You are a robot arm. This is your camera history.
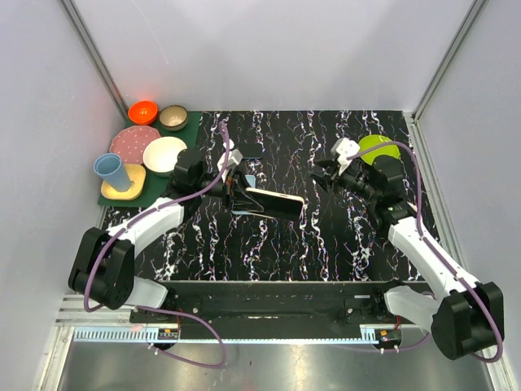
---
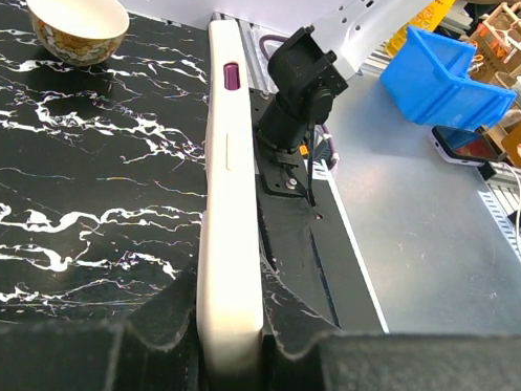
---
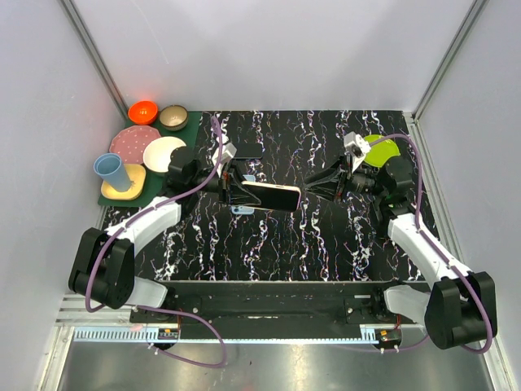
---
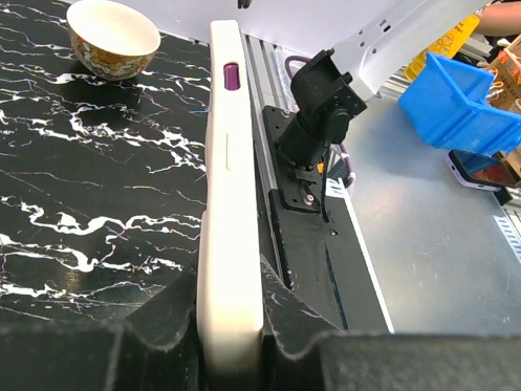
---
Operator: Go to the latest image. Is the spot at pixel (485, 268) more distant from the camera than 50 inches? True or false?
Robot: False.
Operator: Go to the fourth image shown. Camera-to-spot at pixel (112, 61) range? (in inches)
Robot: 19.3 inches.
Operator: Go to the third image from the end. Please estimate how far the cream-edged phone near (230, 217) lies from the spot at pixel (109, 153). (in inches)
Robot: 15.4 inches.
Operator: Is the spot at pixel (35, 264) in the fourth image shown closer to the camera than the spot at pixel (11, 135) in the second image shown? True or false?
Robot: True.
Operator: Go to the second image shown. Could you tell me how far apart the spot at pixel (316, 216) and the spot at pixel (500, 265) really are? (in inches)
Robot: 13.2 inches.
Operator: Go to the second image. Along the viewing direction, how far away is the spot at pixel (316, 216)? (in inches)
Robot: 20.7 inches.
